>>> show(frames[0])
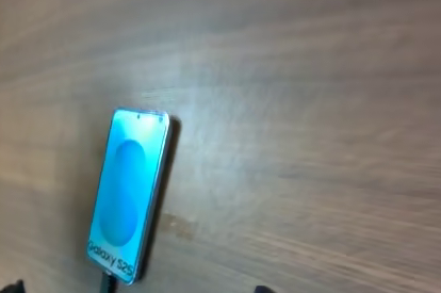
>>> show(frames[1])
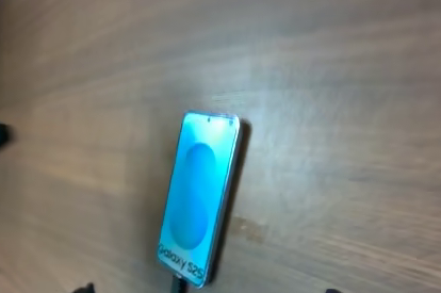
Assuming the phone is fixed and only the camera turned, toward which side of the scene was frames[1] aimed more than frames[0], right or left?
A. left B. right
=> A.
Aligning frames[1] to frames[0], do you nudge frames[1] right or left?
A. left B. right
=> A.
